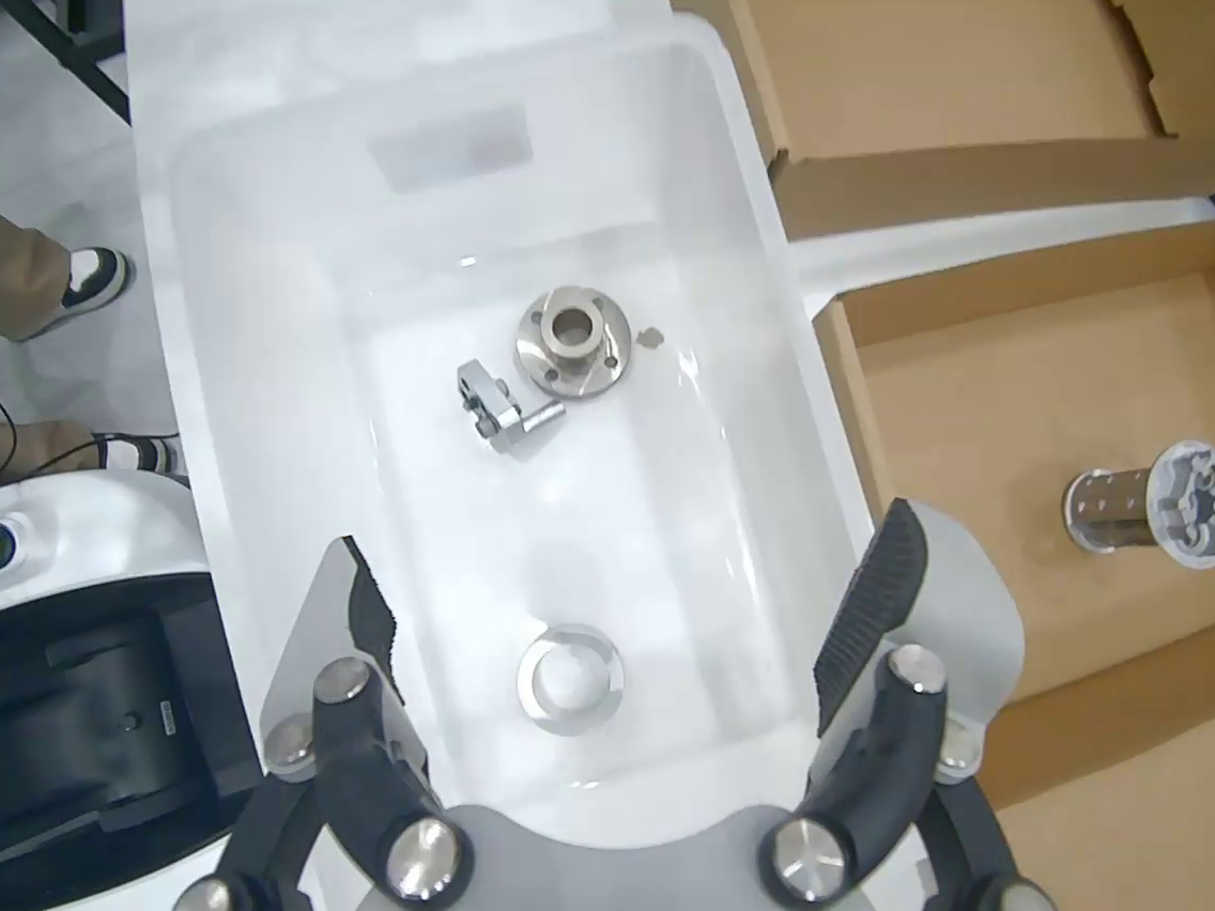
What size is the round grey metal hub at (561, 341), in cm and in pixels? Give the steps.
True size ≈ 5.7 cm
Edges: (516, 341), (631, 341)
Size in pixels = 631 - 516 = 115 px
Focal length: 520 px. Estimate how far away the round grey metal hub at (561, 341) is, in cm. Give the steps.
Distance from the camera = focal length * true size / size in pixels = 520 * 5.7 / 115 = 25.8 cm
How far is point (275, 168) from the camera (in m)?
0.187
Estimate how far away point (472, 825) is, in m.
0.061
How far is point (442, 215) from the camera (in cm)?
23.7
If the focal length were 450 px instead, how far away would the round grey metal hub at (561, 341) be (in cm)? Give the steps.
Distance from the camera = focal length * true size / size in pixels = 450 * 5.7 / 115 = 22.3 cm
